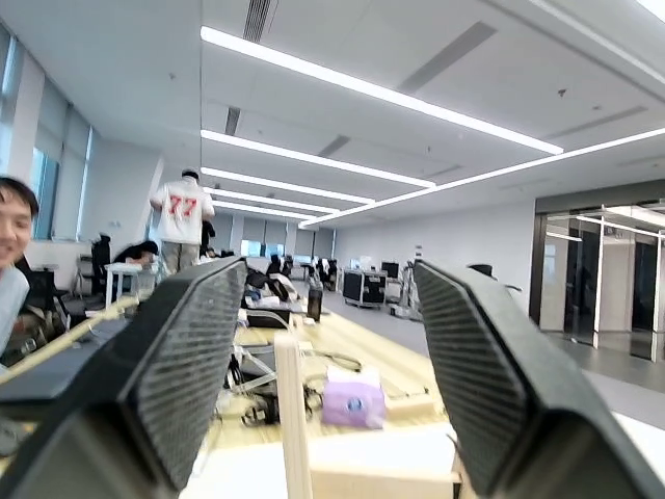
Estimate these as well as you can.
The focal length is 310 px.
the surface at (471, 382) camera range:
6.9 centimetres
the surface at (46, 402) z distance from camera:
50.6 centimetres
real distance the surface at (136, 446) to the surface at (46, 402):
65.6 centimetres
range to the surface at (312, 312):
160.2 centimetres
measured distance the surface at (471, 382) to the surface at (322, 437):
56.2 centimetres
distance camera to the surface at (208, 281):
7.4 centimetres
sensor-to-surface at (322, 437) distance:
55.0 centimetres
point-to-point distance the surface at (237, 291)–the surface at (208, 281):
1.8 centimetres
